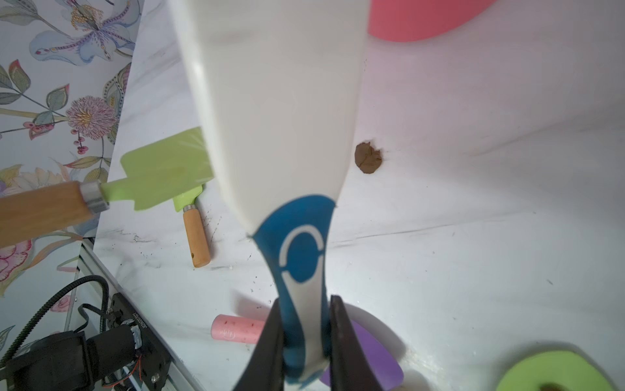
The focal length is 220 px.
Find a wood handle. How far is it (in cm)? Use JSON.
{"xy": [198, 245], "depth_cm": 31.0}
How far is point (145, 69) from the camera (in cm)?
44.7
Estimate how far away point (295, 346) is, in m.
0.067
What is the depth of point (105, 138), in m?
0.529
